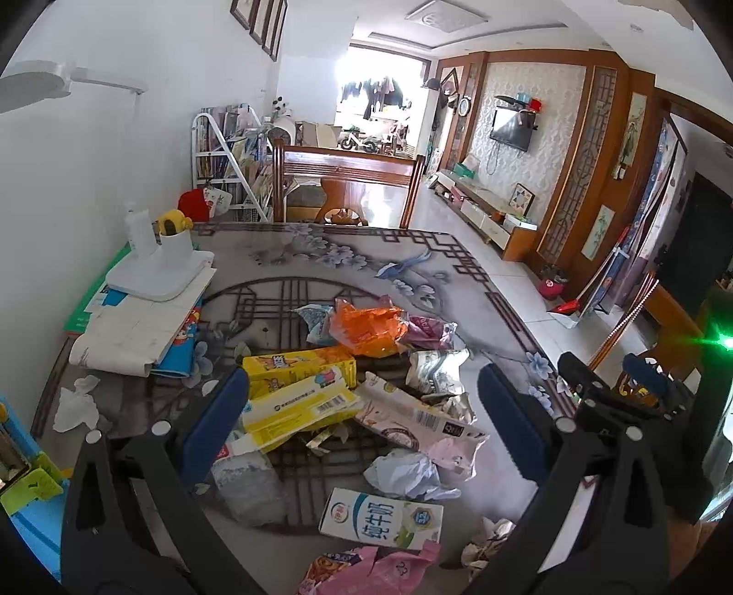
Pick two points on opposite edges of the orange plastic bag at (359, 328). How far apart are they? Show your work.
True size ~ 10.2 cm
Edge pixels: (329, 327), (406, 330)
Size in the image = sqrt((406 - 329)**2 + (330 - 327)**2) = 77 px
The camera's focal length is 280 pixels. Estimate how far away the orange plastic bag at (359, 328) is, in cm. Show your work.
Distance = focal length * true size / size in the image = 280 * 10.2 / 77 = 37.1 cm
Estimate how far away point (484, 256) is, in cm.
252.1
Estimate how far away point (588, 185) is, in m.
1.720
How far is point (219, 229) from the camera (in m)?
0.635
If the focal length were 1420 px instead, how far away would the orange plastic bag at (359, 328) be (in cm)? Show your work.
Distance = focal length * true size / size in the image = 1420 * 10.2 / 77 = 188.1 cm
